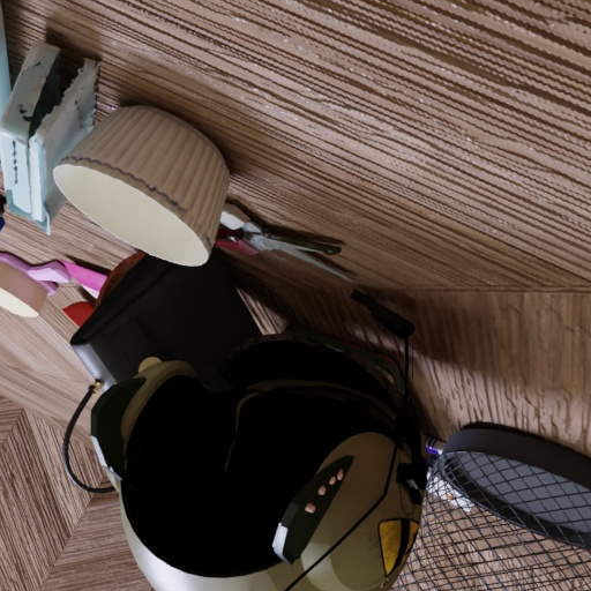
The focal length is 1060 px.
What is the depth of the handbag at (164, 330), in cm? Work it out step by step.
Edges: (62, 459), (245, 300)
Physical span: about 20.1 cm
Span in the image = sqrt((245 - 62)^2 + (459 - 300)^2) = 242 px
Distance from the camera = focal length * physical span / span in the image = 1060 * 20.1 / 242 = 88.0 cm
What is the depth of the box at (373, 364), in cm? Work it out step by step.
Edges: (289, 325), (438, 456)
Physical span: about 18.4 cm
Span in the image = sqrt((438 - 289)^2 + (456 - 325)^2) = 198 px
Distance from the camera = focal length * physical span / span in the image = 1060 * 18.4 / 198 = 98.5 cm
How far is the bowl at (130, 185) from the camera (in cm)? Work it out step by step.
Edges: (59, 162), (210, 255)
Physical span: about 11.6 cm
Span in the image = sqrt((210 - 59)^2 + (255 - 162)^2) = 177 px
Distance from the camera = focal length * physical span / span in the image = 1060 * 11.6 / 177 = 69.5 cm
